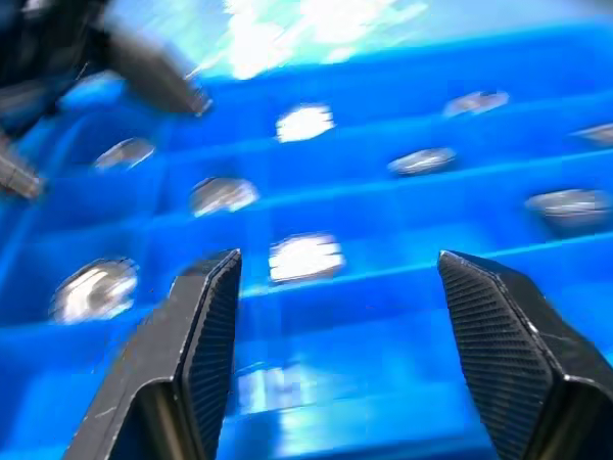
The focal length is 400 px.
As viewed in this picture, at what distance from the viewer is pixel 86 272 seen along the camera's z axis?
16.8cm

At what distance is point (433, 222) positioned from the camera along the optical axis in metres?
0.197

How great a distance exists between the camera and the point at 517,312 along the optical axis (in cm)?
7.1

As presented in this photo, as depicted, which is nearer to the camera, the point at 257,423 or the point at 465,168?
the point at 257,423

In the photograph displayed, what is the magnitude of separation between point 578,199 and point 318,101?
0.467 ft

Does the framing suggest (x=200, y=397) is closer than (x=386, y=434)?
Yes

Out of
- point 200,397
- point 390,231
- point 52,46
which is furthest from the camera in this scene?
point 390,231

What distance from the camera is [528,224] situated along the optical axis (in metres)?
0.194

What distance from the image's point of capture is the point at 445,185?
0.187m

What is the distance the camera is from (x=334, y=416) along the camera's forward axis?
0.099 meters

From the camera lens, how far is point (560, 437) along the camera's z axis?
0.206 ft

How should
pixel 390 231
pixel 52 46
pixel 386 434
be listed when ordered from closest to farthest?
pixel 386 434, pixel 52 46, pixel 390 231

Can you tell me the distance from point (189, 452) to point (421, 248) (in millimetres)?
150

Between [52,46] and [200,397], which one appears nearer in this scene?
[200,397]

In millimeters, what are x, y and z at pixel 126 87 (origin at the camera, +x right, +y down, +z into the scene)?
(-73, -58, 157)

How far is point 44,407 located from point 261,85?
0.183 meters

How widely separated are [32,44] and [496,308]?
0.540 ft

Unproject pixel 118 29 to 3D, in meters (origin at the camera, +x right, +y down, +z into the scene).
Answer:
(-0.074, -0.079, 0.151)

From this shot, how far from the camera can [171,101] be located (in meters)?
0.148

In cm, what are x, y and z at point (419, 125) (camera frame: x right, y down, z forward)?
(6.0, -5.6, 21.2)

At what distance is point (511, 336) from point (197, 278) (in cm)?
5.8

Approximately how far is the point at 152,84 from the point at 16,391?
0.415 ft

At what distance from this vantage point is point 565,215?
0.590 ft
